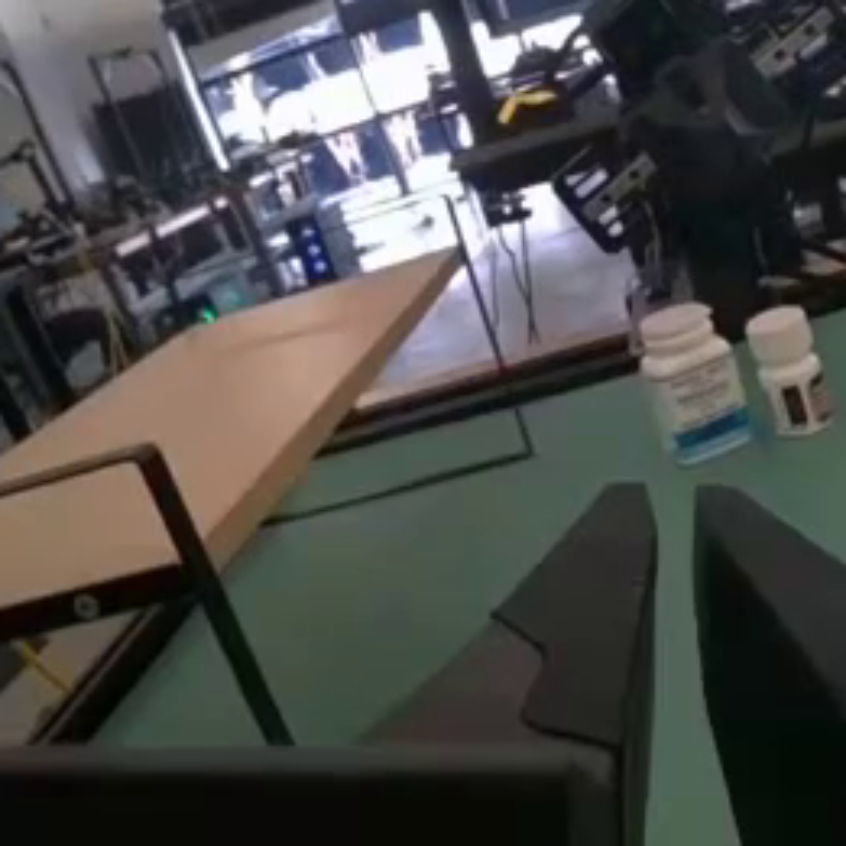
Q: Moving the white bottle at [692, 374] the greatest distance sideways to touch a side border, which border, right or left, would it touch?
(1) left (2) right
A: 1
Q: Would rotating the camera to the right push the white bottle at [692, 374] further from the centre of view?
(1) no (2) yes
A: 1
